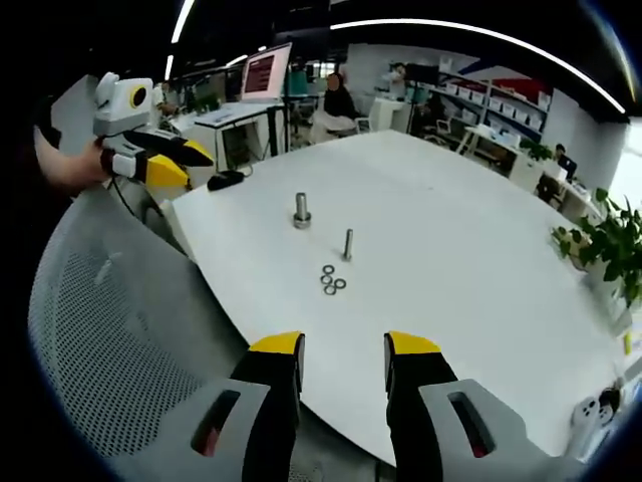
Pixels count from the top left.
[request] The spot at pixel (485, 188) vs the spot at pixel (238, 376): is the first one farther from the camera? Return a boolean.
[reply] true
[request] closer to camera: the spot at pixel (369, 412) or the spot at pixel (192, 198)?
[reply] I'd say the spot at pixel (369, 412).
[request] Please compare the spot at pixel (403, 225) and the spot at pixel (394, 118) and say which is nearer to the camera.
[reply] Closer: the spot at pixel (403, 225)
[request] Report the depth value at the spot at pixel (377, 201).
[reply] I'd estimate 47.8 cm.
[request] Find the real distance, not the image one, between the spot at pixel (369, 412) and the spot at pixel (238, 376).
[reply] Approximately 18.8 cm.
